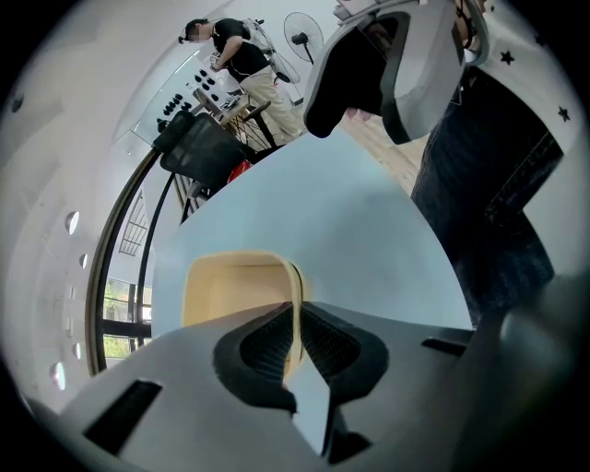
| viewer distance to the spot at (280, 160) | 269 mm |
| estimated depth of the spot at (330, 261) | 160 mm |
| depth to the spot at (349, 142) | 214 mm |
